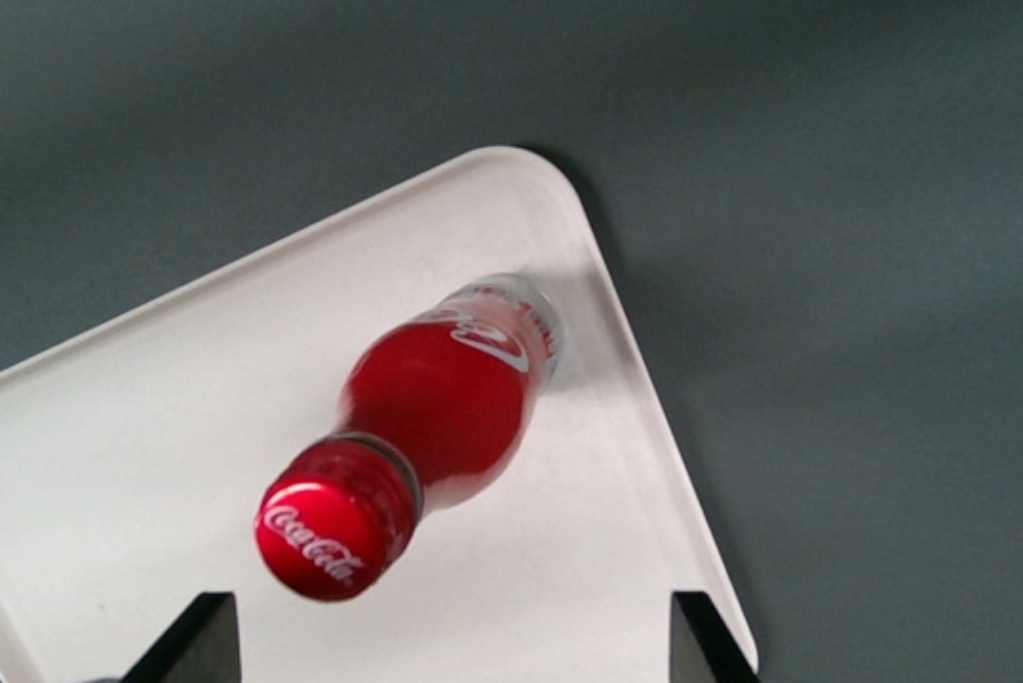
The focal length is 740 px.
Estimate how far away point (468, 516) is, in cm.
32.6
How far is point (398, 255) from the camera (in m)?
0.30
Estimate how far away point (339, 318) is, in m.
0.32
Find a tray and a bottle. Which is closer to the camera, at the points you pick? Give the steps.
Tray: at (78, 491), depth ≈ 35.8 cm
Bottle: at (438, 396), depth ≈ 18.2 cm
Comparison: 18.2 < 35.8
Answer: bottle
